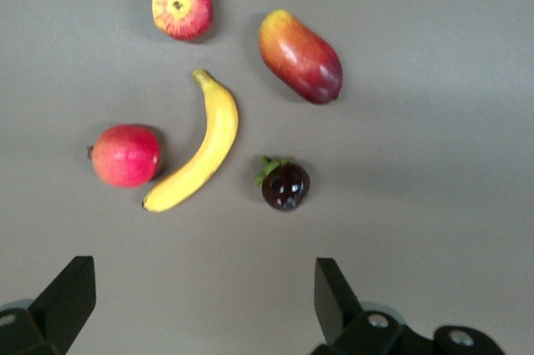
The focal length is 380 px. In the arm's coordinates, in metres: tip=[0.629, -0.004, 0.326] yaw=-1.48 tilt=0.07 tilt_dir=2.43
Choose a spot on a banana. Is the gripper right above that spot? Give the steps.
Banana: at (205, 146)
Where the gripper would land: (233, 149)
Error right in the picture: about -0.032 m
Error up in the picture: about 0.010 m
Picture right, in the arm's axes = (cos(yaw), sin(yaw)) = (cos(-1.48), sin(-1.48)) = (0.091, -0.996)
Picture up, in the arm's axes = (-sin(yaw), cos(yaw)) = (0.996, 0.091)
Move = error right * picture right + error up * picture up = -0.032 * (0.091, -0.996) + 0.010 * (0.996, 0.091) = (0.007, 0.033) m
Target = tip + move = (0.629, -0.004) + (0.007, 0.033) = (0.636, 0.029) m
Length of the move = sqrt(0.007^2 + 0.033^2) = 0.034 m
Lined up (within 0.02 m)? 0.034 >= 0.02, so no
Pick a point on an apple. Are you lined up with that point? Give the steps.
Apple: at (182, 8)
Where the gripper would land: (233, 149)
Error right in the picture: about -0.050 m
Error up in the picture: about 0.166 m
Picture right, in the arm's axes = (cos(yaw), sin(yaw)) = (cos(-1.48), sin(-1.48)) = (0.091, -0.996)
Picture up, in the arm's axes = (-sin(yaw), cos(yaw)) = (0.996, 0.091)
Move = error right * picture right + error up * picture up = -0.050 * (0.091, -0.996) + 0.166 * (0.996, 0.091) = (0.161, 0.065) m
Target = tip + move = (0.629, -0.004) + (0.161, 0.065) = (0.790, 0.061) m
Length of the move = sqrt(0.161^2 + 0.065^2) = 0.174 m
Lined up (within 0.02 m)? 0.174 >= 0.02, so no
